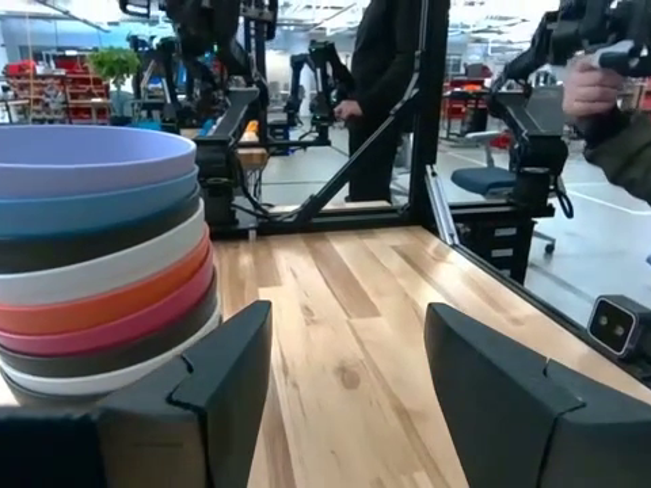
How far away does the lavender bowl at (56, 152) sit from the point where this was shot, in millimetres?
=> 309mm
I'm trying to tell which is farther from the camera, the spot at (48, 27) or the spot at (431, 464).
=> The spot at (48, 27)
So how far away from us is the spot at (418, 346) in this picture, in millimetres?
=> 446mm
What's the z-distance of the spot at (624, 399) from the camera, in millimetres?
=> 62mm
